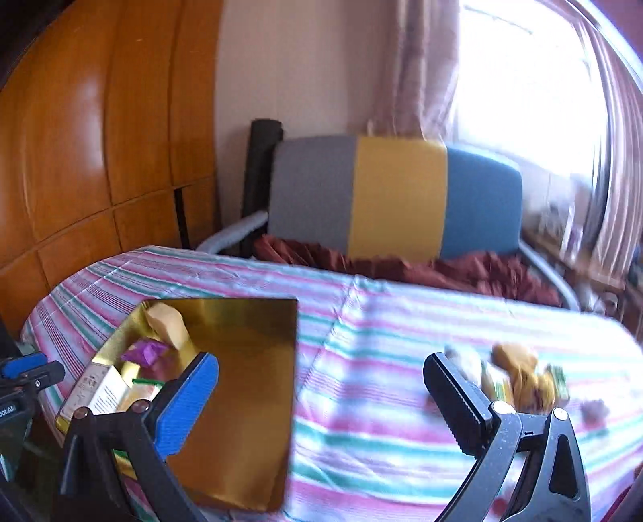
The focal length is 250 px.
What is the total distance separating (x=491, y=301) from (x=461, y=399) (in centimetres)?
46.7

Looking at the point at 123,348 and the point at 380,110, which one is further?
the point at 380,110

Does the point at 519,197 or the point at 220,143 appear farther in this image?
the point at 220,143

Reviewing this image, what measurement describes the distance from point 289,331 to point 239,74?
1.28 m

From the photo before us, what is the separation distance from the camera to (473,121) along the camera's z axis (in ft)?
2.41

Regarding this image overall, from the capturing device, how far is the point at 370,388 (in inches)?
10.45

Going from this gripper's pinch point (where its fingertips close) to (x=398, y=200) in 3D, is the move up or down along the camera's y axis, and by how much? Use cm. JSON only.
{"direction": "up", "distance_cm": 27.6}

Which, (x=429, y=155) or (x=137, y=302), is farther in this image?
(x=429, y=155)

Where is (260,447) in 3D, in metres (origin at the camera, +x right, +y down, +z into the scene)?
(-0.059, 0.173, 0.192)

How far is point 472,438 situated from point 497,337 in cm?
37.0

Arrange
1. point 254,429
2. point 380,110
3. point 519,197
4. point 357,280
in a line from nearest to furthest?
point 254,429, point 357,280, point 519,197, point 380,110

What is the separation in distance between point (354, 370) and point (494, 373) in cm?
19.6

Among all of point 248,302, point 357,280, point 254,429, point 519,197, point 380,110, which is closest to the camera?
point 254,429

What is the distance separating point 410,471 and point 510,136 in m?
1.18

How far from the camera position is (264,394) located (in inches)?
9.99

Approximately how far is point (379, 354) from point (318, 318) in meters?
0.12

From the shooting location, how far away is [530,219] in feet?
2.47

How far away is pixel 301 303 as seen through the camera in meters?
0.43

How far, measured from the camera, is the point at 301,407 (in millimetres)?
242

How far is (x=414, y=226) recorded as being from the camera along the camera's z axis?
78.6cm

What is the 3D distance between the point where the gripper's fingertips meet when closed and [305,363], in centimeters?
19.5

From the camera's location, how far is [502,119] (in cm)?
67.6

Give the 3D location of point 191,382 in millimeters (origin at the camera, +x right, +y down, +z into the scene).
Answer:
(-49, 42, 77)

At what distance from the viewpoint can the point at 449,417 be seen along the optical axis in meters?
0.07

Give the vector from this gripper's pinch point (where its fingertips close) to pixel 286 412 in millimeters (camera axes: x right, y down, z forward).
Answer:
(-38, 116, 103)

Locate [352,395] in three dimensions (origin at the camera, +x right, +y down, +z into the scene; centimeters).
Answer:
(3.6, 14.3, 25.7)

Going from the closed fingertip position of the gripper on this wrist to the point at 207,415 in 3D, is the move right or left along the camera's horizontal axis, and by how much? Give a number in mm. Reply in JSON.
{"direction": "left", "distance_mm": 127}
